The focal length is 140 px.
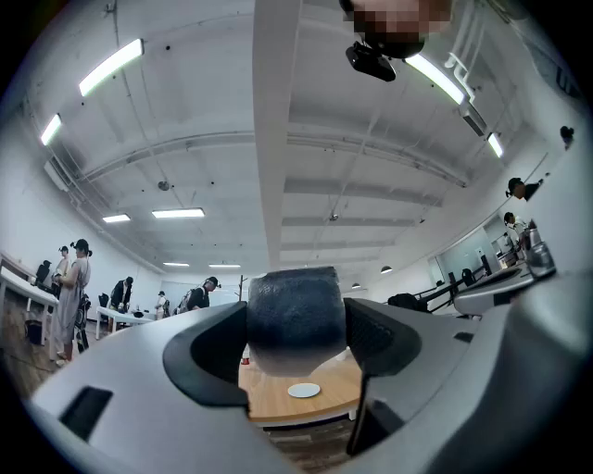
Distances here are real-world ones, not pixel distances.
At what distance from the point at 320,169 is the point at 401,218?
4044 millimetres

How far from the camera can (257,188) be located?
3.112 metres

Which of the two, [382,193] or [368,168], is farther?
[382,193]

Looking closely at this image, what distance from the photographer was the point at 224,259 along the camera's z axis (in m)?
6.412

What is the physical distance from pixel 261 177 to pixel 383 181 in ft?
10.912

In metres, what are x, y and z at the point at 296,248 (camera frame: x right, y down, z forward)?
(0.025, 0.523, 5.629)

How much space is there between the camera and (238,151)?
224.6 cm

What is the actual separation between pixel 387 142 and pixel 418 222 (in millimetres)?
4670

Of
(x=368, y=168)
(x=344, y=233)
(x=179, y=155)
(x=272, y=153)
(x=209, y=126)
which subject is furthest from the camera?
(x=344, y=233)

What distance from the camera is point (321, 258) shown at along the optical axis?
695.6 centimetres

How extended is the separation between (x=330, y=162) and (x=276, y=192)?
1.952 metres

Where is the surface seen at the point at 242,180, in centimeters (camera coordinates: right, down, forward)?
(-119.1, -121.0, 286.6)

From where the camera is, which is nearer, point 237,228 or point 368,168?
point 368,168

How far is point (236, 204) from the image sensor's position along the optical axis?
346.1cm

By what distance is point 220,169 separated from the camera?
252.8cm

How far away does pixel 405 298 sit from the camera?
4.371ft

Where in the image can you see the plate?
(304, 390)

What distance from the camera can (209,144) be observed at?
1.848 metres
